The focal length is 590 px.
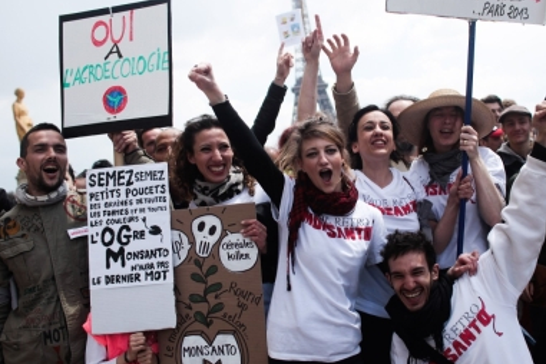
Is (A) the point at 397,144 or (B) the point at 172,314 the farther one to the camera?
(A) the point at 397,144

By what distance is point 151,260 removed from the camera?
3093 millimetres

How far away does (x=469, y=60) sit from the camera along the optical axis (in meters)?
3.31

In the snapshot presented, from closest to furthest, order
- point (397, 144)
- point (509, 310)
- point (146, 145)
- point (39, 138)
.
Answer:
point (509, 310) < point (39, 138) < point (397, 144) < point (146, 145)

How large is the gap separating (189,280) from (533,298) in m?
2.40

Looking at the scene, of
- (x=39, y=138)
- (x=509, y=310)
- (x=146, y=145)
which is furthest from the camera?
(x=146, y=145)

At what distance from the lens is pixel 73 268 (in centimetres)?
321

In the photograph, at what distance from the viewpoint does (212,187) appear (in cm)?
327

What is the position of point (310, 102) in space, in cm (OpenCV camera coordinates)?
(24, -51, 375)

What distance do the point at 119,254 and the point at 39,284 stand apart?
460 mm

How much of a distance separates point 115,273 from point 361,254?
4.12 feet

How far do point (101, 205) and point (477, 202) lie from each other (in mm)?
2022

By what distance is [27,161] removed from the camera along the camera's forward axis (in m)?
3.33

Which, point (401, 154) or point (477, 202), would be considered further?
point (401, 154)

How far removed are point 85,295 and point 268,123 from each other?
1.42 metres

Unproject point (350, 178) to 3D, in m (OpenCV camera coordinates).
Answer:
(0.42, -0.02, 3.13)

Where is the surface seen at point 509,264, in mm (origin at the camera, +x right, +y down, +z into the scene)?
(1132, 395, 2729)

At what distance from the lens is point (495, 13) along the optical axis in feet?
11.0

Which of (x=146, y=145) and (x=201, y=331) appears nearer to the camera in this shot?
(x=201, y=331)

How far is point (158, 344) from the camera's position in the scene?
311 cm

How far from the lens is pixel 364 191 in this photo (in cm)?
325

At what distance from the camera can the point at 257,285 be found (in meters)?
3.04

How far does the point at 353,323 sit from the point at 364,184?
0.83 metres
